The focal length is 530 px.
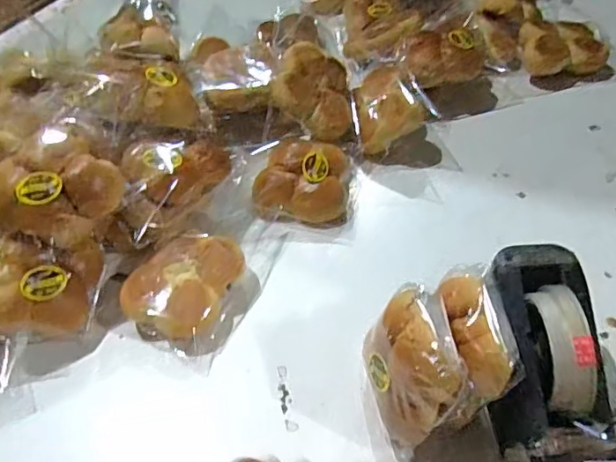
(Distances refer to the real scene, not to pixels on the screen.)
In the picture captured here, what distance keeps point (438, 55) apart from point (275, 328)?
16.69 inches

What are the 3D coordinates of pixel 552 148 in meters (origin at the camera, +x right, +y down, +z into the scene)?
(0.311, -0.105, 0.668)

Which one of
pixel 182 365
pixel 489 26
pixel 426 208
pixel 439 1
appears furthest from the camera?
pixel 439 1

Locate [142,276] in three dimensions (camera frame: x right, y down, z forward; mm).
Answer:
(-169, 46, 536)

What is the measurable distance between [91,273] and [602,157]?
612 millimetres

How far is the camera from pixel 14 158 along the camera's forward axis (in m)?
0.510

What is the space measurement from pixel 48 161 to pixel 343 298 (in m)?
0.317

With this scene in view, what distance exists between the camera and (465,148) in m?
0.680

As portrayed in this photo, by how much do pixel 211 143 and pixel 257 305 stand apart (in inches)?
7.55

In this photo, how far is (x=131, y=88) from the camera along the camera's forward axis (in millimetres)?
564

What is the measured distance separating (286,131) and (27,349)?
37.6cm

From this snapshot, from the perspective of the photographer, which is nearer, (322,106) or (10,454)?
(10,454)

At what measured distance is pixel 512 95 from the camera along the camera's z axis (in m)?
0.746

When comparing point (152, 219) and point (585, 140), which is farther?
point (585, 140)

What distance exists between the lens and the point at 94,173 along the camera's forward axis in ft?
1.680

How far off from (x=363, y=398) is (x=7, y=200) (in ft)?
1.237

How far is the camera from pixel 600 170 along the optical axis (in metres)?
0.638

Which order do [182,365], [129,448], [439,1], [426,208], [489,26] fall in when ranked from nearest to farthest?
[129,448]
[182,365]
[426,208]
[489,26]
[439,1]

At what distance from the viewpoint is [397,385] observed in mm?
403

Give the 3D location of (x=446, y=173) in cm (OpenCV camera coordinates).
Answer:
(17.2, -7.2, 65.4)

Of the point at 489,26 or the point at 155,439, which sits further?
the point at 489,26

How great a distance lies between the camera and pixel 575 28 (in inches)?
30.66

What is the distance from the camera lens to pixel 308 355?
0.509 meters
